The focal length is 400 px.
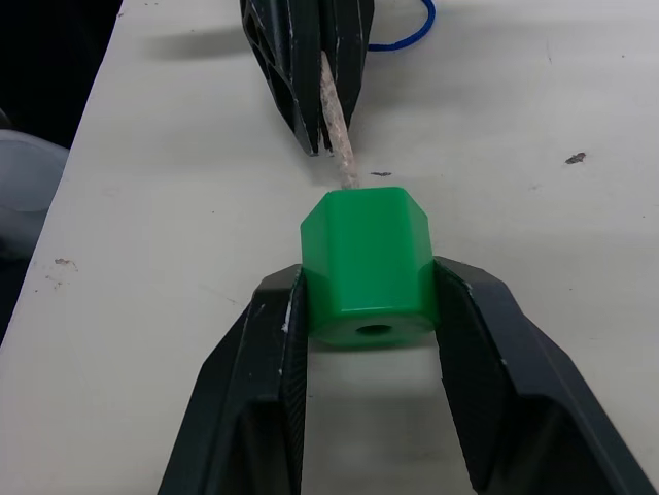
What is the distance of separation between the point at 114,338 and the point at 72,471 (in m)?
0.029

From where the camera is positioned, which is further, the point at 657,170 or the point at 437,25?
the point at 437,25

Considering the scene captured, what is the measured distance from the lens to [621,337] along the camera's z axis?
0.092 meters

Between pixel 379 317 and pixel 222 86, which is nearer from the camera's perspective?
pixel 379 317

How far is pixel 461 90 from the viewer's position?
0.432 feet

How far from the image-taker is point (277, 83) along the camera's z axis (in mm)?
109

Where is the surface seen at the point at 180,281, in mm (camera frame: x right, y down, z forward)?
(-39, 10, 106)

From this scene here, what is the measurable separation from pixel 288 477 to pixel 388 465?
2.6 centimetres

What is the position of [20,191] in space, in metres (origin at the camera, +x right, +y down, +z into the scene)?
(-0.219, -0.037, 0.281)

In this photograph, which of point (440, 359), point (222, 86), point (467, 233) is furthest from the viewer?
point (222, 86)

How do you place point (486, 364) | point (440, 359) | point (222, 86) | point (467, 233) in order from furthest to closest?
point (222, 86), point (467, 233), point (440, 359), point (486, 364)

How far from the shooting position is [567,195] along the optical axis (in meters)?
0.112

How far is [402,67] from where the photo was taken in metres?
0.137

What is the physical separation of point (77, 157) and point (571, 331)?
0.489 ft

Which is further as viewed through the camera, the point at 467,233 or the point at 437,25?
the point at 437,25

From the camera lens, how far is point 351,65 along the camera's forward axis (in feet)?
0.339

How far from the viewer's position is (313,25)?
9.6cm

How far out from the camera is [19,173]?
28.1 centimetres

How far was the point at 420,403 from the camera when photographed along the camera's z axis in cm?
8.8

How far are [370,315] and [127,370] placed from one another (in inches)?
2.42

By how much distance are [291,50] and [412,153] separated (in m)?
0.046

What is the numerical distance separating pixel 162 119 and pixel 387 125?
0.243 ft

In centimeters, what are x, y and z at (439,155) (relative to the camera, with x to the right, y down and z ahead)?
(3.3, -2.6, 11.9)
